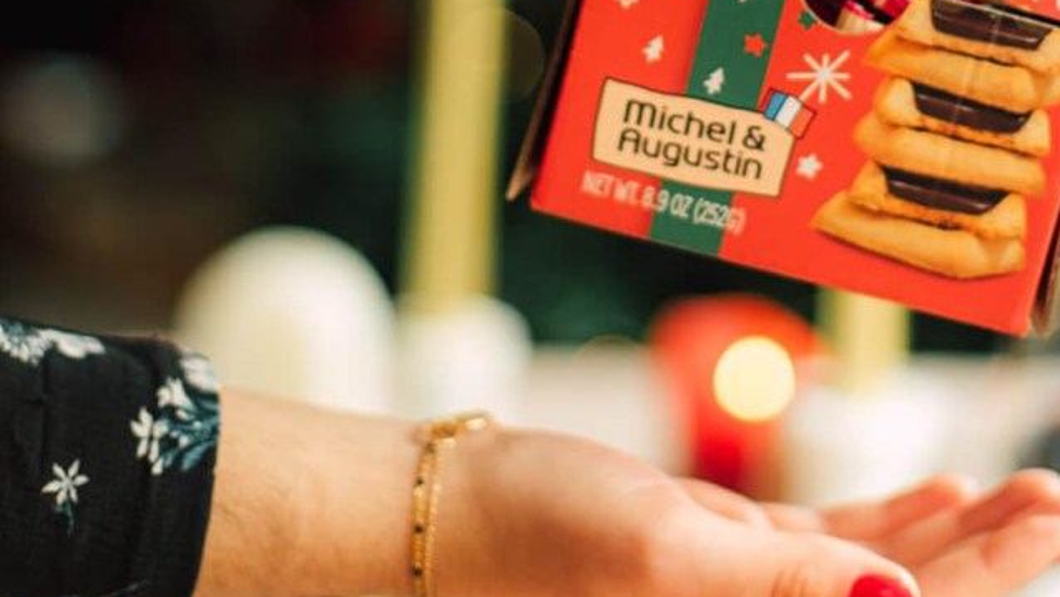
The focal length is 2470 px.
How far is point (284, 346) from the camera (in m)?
0.827
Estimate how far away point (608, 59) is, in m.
0.648
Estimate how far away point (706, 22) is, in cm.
64.5
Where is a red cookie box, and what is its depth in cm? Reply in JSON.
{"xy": [731, 157], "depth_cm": 65.1}
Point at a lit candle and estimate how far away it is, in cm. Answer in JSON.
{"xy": [462, 74], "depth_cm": 86.6}
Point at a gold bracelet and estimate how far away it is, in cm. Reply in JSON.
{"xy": [431, 506], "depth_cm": 66.5}
